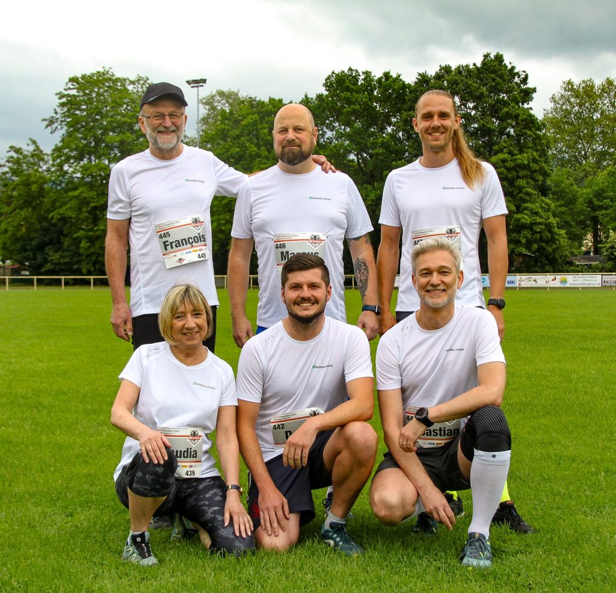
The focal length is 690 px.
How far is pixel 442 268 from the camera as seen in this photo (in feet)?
12.0

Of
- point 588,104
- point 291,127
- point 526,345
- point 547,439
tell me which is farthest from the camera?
point 588,104

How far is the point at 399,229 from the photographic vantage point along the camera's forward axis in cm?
453

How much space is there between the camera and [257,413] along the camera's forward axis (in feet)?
12.4

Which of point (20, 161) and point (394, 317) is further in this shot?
point (20, 161)

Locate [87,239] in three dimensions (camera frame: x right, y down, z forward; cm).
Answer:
(-1506, -386, 4697)

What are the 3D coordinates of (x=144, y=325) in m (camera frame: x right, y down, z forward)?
(-1.03, 0.18, 4.32)

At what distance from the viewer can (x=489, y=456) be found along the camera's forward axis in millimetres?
3299

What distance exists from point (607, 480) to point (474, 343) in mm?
1788

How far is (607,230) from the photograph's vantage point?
5741cm

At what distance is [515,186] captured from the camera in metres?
39.8

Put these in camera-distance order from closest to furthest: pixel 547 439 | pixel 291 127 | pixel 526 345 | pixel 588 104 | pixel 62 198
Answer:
pixel 291 127 < pixel 547 439 < pixel 526 345 < pixel 62 198 < pixel 588 104

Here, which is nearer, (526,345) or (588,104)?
(526,345)

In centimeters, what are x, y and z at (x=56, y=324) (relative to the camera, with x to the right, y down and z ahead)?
(-618, 69, 1689)

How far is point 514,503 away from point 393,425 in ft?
3.59

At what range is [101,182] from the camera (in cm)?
4722

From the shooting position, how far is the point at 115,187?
4355mm

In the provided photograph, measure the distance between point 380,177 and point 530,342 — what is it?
97.2 ft

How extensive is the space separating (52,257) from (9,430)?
152 ft

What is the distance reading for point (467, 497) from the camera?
4512 millimetres

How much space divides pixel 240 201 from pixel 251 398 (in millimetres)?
1363

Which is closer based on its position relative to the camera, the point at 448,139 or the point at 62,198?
the point at 448,139

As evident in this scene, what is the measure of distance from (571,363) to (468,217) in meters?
6.72
